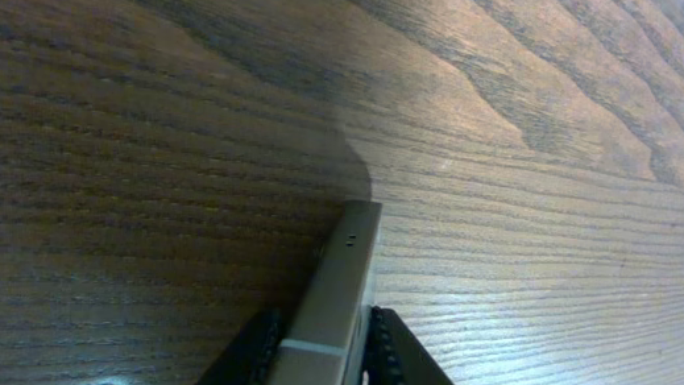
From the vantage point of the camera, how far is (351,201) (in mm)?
98

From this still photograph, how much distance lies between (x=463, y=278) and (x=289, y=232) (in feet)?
0.206

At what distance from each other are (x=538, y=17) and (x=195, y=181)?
0.095 m

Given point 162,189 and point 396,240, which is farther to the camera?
point 396,240

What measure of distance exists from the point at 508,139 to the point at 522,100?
0.036 feet

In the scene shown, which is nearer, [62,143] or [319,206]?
[62,143]

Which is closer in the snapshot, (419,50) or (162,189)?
(162,189)

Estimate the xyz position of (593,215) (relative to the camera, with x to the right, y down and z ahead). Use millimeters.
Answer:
(92, 8, 159)

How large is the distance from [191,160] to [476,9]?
0.073 m

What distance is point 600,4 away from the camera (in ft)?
0.404

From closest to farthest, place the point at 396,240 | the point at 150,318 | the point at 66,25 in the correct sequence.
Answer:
the point at 66,25 → the point at 150,318 → the point at 396,240

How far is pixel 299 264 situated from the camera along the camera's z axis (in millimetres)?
96

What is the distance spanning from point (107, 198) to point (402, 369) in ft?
0.185

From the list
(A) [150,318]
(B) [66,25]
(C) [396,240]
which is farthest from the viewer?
(C) [396,240]

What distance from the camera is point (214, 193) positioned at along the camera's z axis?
8.1cm

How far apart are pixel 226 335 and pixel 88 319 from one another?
0.027 metres

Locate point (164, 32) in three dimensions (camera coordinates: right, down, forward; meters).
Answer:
(-0.029, -0.026, 0.068)

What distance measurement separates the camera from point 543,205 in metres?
0.140

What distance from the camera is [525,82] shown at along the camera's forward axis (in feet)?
0.382

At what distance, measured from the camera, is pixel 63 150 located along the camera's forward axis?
6.5cm

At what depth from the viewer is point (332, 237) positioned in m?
0.092

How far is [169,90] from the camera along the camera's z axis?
7.1 centimetres

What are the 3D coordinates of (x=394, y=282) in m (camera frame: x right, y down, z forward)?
(0.014, 0.024, 0.115)
